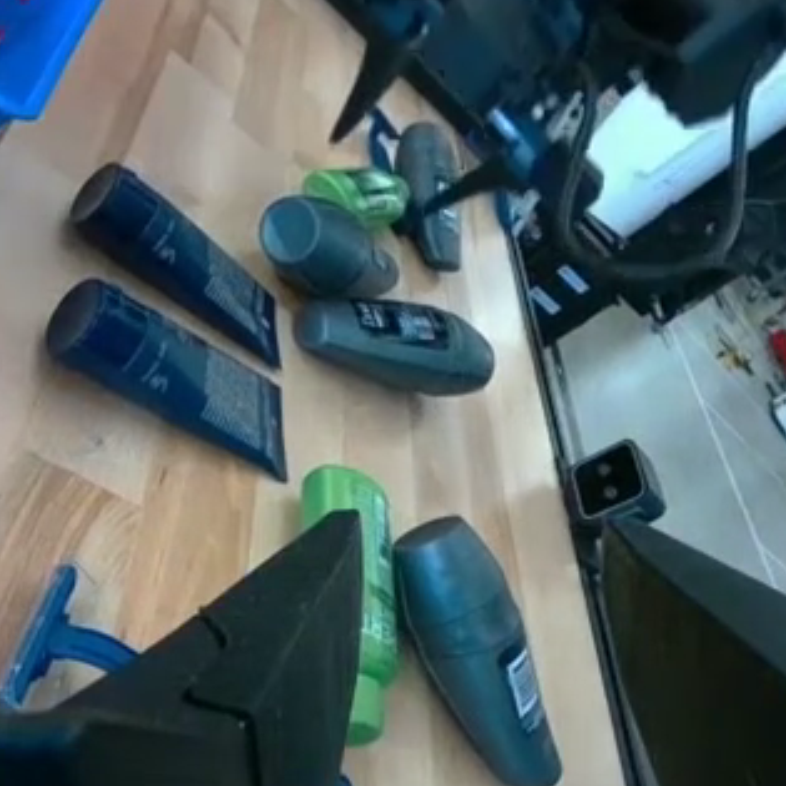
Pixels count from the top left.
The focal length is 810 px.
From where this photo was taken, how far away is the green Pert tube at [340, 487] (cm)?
29
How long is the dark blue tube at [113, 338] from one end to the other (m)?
0.08
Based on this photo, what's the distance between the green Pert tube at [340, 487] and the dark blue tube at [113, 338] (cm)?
9
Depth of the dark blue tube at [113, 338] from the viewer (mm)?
241
